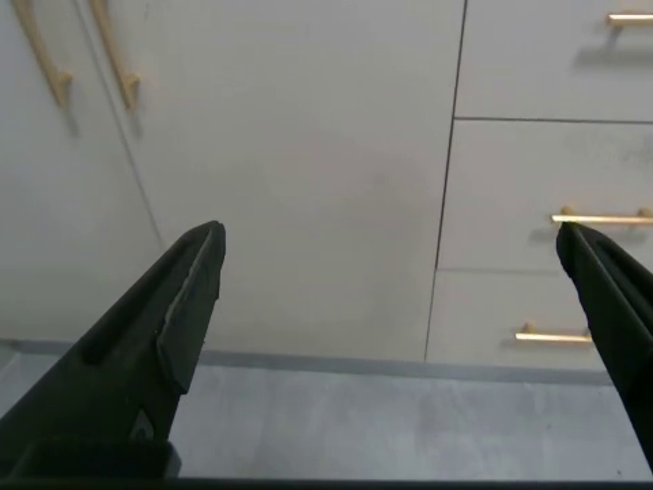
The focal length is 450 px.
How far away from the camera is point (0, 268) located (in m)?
0.717

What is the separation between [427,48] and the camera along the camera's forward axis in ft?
1.392

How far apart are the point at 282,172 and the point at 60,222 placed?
33.6 cm

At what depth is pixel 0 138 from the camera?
22.48 inches

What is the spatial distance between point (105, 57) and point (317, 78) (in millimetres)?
228

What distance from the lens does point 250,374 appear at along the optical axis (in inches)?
32.77

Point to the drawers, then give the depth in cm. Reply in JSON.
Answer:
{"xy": [608, 177], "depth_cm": 47.4}

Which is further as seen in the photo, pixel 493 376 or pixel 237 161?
pixel 493 376

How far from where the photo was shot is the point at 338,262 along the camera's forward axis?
0.601 m

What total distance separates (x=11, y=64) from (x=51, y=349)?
610 mm

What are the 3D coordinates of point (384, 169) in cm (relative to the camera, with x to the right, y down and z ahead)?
(6.7, -8.7, 50.8)

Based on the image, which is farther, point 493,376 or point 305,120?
point 493,376

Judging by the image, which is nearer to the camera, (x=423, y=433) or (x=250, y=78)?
(x=250, y=78)

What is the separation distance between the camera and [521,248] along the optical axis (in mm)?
543

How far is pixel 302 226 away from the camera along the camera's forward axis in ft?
1.885

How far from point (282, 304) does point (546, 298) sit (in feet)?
1.226

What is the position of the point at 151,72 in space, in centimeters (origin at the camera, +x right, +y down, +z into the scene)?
(-18.4, -18.3, 48.7)

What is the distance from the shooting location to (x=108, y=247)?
2.151ft
